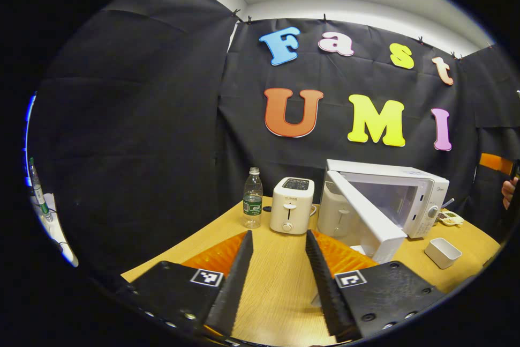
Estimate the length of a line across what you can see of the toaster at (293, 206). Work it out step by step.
Actual size ≈ 11.2 cm
Edge pixels: (273, 203), (312, 209)
Size in the image = √((312 - 273)² + (209 - 203)²) = 39 px
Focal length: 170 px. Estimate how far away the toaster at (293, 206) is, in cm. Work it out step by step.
Depth = focal length · actual size / size in the image = 170 · 11.2 / 39 = 48.8 cm
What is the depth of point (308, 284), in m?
0.254
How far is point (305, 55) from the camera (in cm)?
80.1
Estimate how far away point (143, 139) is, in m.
0.505
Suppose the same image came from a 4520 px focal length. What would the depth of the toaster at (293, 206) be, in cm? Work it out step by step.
Depth = focal length · actual size / size in the image = 4520 · 11.2 / 39 = 1298.1 cm
